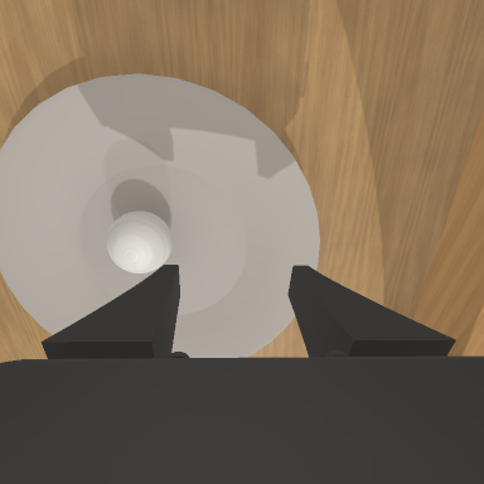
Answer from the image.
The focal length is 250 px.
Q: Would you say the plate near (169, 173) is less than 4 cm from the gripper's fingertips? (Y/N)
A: N
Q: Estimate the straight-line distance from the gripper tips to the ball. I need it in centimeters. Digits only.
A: 6.4
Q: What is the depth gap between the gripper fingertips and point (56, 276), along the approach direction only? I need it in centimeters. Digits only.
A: 6.8
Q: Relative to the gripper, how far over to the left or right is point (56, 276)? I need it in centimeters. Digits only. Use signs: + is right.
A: -12.6
